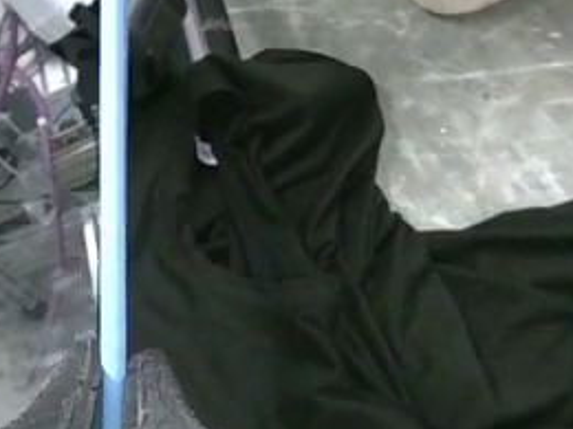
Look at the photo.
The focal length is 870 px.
If I'm looking through this camera, how far away is point (399, 328)? Report lengths in centimeters. No need to be exact. Number only.
54
Less than 43 centimetres between the lens and point (384, 166)? (Y/N)
N
Is point (186, 348) less than 120 centimetres out from the lens? (Y/N)
Y
Find the real distance, not the image one, between point (186, 348) and point (265, 383). Report lengths in centimeters. No need to be exact. Number only.
6
What is the distance between the camera and point (523, 7)? Report lengths in centimeters. No need to be exact. Number only.
65
Please report the distance between the lens and point (265, 383). Report lengths in centimeters. No need to be exact. Number only.
54
Find the distance between point (40, 31) and the camera. Report lengths in centimeters. No need to be exact. Number only.
55
How far does the camera sit from point (371, 14)? Report lengths in centimeters. No need to be exact. Number only.
68
